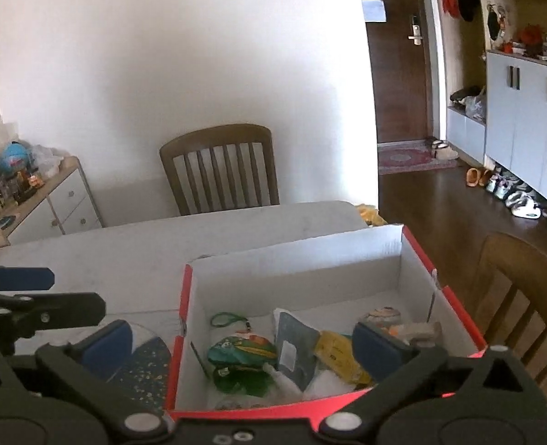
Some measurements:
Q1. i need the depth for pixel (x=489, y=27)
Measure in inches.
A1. 67.5 in or so.

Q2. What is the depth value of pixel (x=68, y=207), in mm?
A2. Roughly 1194 mm.

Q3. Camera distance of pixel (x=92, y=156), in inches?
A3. I'd say 52.0 in.

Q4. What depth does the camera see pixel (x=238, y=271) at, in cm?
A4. Looks like 41.9 cm.

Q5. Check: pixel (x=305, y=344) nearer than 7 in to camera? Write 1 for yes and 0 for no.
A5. 0

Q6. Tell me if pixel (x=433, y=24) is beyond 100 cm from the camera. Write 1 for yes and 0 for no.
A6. 1

